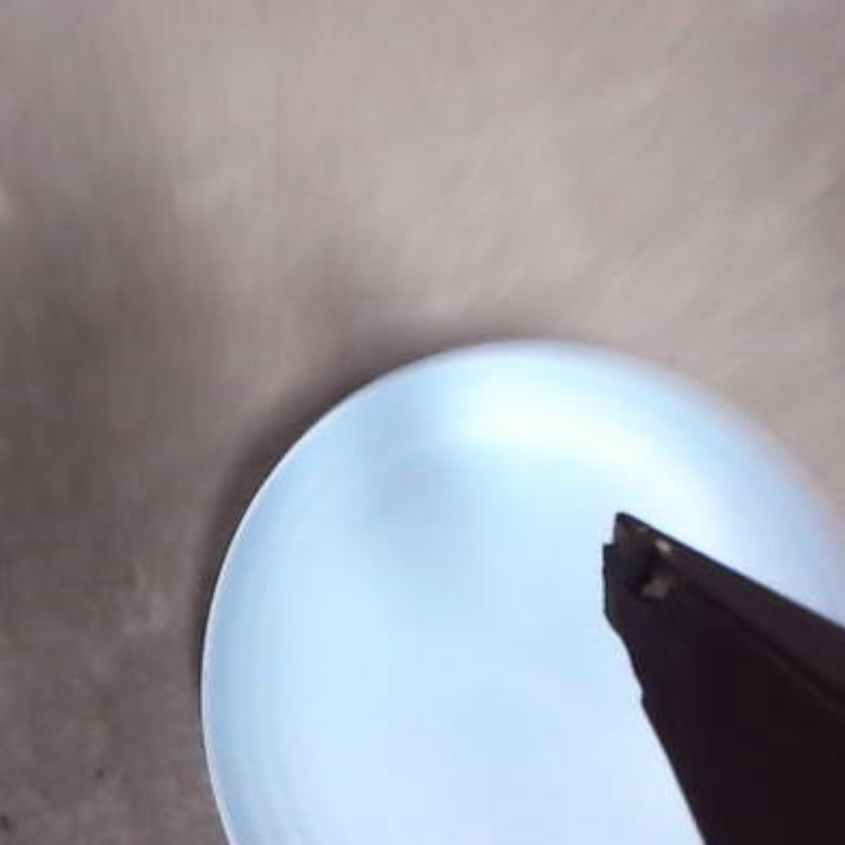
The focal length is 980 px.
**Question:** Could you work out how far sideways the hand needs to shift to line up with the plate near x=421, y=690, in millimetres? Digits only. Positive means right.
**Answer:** 37

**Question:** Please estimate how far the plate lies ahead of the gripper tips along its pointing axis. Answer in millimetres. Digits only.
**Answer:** 132

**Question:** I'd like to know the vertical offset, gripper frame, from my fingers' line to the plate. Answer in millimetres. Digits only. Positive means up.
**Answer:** -132

